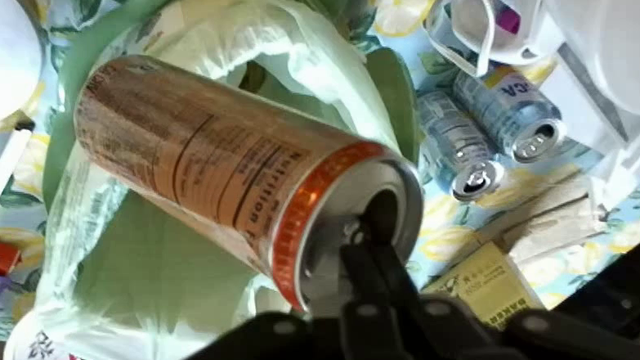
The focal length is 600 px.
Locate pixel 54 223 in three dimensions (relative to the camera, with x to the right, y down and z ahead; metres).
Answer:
(-0.173, 0.028, 0.376)

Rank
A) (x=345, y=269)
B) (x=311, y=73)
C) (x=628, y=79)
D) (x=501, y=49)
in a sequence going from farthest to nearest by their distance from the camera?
(x=501, y=49), (x=311, y=73), (x=628, y=79), (x=345, y=269)

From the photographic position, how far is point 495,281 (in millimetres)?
836

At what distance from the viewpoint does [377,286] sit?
0.141 metres

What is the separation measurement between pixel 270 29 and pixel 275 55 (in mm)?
24

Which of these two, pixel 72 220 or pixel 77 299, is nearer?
pixel 72 220

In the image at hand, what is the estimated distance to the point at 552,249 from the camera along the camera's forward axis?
912 millimetres

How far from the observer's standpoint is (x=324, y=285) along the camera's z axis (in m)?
0.172

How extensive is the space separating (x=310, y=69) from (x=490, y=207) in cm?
53.3

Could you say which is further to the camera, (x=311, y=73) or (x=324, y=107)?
(x=324, y=107)

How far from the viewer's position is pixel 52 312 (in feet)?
1.327

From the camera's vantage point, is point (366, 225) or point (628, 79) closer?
point (366, 225)

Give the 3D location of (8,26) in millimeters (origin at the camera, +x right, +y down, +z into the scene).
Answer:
(-249, -123, 466)

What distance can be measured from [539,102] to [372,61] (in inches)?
6.68

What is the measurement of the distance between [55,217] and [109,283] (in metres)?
0.086

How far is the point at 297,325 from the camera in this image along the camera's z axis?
4.72 inches

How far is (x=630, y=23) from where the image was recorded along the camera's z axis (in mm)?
277

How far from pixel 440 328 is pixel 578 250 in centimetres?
91.6

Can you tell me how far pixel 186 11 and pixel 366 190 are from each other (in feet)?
0.935

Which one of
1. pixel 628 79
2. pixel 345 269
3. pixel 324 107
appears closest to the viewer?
pixel 345 269

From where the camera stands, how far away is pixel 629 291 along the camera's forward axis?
1.030 meters

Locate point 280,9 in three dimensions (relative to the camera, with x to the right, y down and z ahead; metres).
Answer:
(-0.022, -0.093, 0.333)

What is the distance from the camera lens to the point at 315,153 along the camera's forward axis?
169mm
